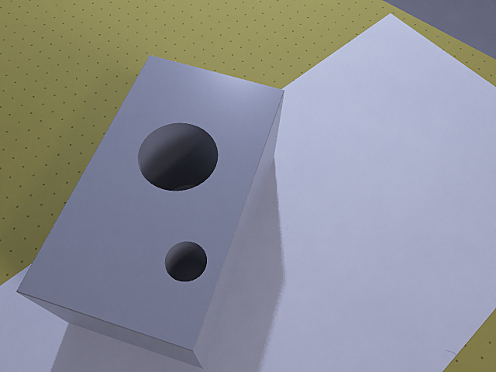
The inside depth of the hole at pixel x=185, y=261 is 0.03 m.
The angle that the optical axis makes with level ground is 62 deg.
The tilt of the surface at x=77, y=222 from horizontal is 0 deg.
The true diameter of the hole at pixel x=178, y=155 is 0.04 m.
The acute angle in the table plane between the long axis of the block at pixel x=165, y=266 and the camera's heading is 14 deg.
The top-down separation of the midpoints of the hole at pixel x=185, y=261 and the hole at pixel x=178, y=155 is 0.06 m.
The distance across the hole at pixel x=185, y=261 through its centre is 0.02 m.
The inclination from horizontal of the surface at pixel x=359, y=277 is 0 deg.
